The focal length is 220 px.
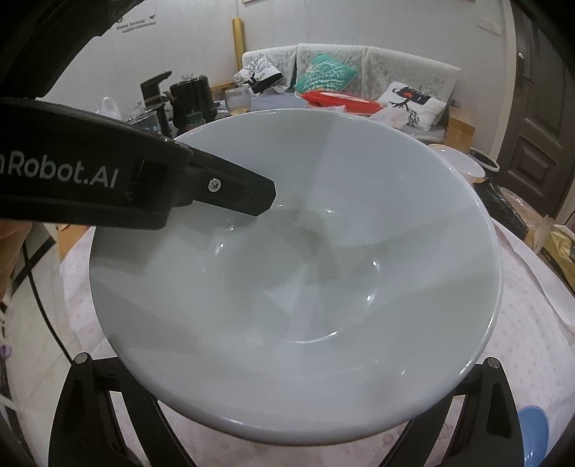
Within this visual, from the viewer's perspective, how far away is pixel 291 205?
0.12m

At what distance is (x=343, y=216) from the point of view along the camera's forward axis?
0.355 ft

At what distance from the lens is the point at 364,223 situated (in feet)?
0.33

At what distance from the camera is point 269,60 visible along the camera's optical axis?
4.385 ft

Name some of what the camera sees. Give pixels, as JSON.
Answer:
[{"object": "bowl", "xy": [298, 287]}]

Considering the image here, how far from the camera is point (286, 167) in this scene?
105mm

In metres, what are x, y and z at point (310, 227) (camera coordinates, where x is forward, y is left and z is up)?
(0.114, -0.012, 0.009)

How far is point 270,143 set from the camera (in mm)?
97

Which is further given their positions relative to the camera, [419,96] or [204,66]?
[204,66]

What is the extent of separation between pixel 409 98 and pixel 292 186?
1.33 meters

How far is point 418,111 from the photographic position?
88.1 centimetres

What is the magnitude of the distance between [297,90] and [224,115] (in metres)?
1.12

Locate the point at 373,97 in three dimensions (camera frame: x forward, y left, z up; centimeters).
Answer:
(115.0, -57.6, 98.6)

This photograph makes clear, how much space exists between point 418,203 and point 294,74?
5.969ft

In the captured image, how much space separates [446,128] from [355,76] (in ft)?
2.21

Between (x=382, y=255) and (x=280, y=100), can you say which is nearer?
(x=382, y=255)

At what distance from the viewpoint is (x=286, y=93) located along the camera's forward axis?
145.5cm

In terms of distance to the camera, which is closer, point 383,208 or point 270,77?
point 383,208
